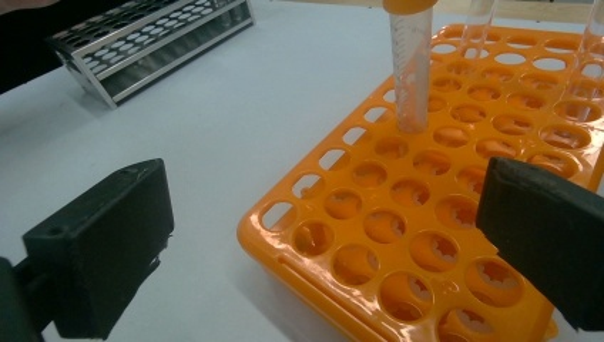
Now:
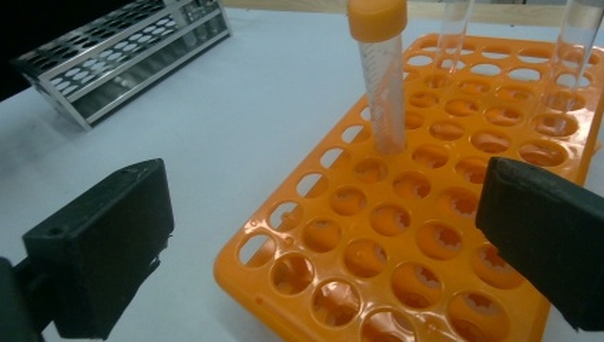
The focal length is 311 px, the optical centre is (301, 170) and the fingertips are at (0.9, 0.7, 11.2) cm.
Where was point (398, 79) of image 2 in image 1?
[425, 58]
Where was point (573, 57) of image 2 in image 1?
[599, 48]
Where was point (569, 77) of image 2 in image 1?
[594, 67]
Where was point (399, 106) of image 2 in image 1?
[424, 87]
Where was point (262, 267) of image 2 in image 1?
[284, 231]
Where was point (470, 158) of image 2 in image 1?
[490, 140]
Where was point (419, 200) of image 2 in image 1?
[439, 175]
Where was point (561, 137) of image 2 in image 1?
[585, 123]
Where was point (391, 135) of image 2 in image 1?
[413, 115]
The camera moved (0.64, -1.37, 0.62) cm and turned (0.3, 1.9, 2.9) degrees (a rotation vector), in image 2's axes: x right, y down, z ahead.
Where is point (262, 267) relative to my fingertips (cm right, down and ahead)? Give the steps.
Same point in image 1: (284, 231)
Lens distortion: small
Corrected for the turn = (284, 231) rotated by (-0.3, -1.9, -2.9) degrees = (277, 234)
Disparity in y = 234 - 267 = -33 px
Pixels from centre = 234 - 170 = 64 px
Depth = (focal length · move down - pixels from centre · move ahead) / disparity = (311 · (-1.37) - 64 · 0.62) / (-33) = (-426.07 - 39.68) / (-33) = -465.75 / (-33) = 14.1 cm
Right of the camera = (x - centre x) · depth / focal length = (262 - 301) · 14.1 / 311 = -1.8 cm
Down from the camera = (y - centre y) · depth / focal length = (267 - 170) · 14.1 / 311 = 4.4 cm
From the fingertips = (right, down, depth) - fingertips = (-1.8, 4.4, 14.1) - (0.9, 0.7, 11.2) = (-2.7, 3.7, 2.9) cm
If I closed now, would that point be between the fingertips? no
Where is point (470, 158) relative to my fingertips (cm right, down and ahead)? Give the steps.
Same point in image 1: (490, 140)
Lens distortion: small
Corrected for the turn = (490, 140) rotated by (-0.3, -1.9, -2.9) degrees = (474, 133)
Disparity in y = 133 - 158 = -25 px
Pixels from centre = 133 - 170 = -37 px
Depth = (focal length · move down - pixels from centre · move ahead) / disparity = (311 · (-1.37) - (-37) · 0.62) / (-25) = (-426.07 - (-22.94)) / (-25) = -403.13 / (-25) = 16.1 cm
Right of the camera = (x - centre x) · depth / focal length = (470 - 301) · 16.1 / 311 = 8.7 cm
Down from the camera = (y - centre y) · depth / focal length = (158 - 170) · 16.1 / 311 = -0.6 cm
From the fingertips = (right, down, depth) - fingertips = (8.7, -0.6, 16.1) - (0.9, 0.7, 11.2) = (7.8, -1.3, 4.9) cm
If I closed now, would that point be between the fingertips? no
